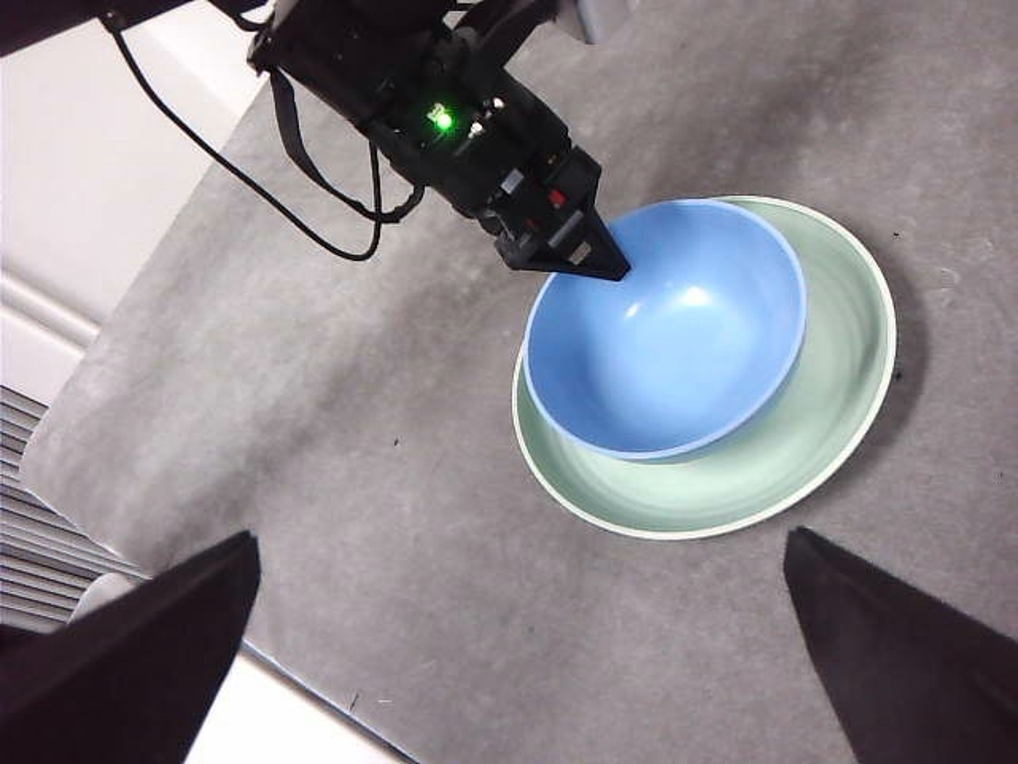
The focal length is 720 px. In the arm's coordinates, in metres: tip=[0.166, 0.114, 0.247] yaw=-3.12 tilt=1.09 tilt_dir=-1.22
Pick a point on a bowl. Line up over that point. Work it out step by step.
Bowl: at (648, 365)
Going straight down, the gripper lands at: (828, 749)
Error right in the picture ≈ -0.044 m
Error up in the picture ≈ 0.189 m
Picture right, in the arm's axes = (cos(yaw), sin(yaw)) = (cos(-3.12), sin(-3.12)) = (-1.000, -0.022)
Picture up, in the arm's axes = (-sin(yaw), cos(yaw)) = (0.022, -1.000)
Move = error right · picture right + error up · picture up = -0.044 · (-1.000, -0.022) + 0.189 · (0.022, -1.000) = (0.048, -0.188) m
Goal = tip + move = (0.166, 0.114) + (0.048, -0.188) = (0.214, -0.074) m
Length of the move = √(0.048² + (-0.188)²) = 0.194 m
Lined up already (within 0.02 m)? 0.194 ≥ 0.02, so no
